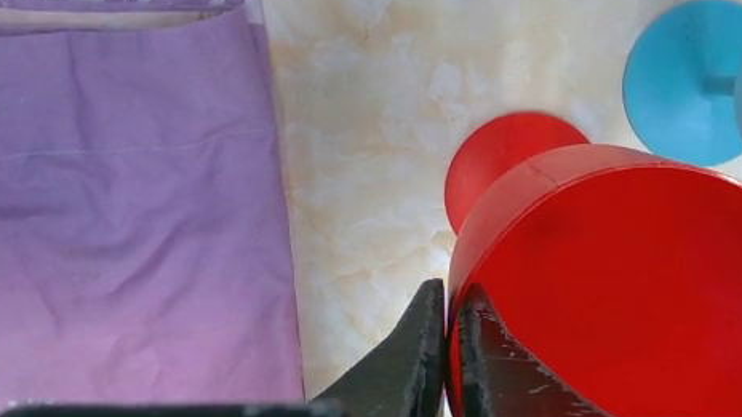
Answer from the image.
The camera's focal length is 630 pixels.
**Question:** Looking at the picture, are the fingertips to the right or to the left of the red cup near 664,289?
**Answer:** left

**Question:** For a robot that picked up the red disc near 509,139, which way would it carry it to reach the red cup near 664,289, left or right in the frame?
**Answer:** right

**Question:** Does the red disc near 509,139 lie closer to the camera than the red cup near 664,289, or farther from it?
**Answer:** farther

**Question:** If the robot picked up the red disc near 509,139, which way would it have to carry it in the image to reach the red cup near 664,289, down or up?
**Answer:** down

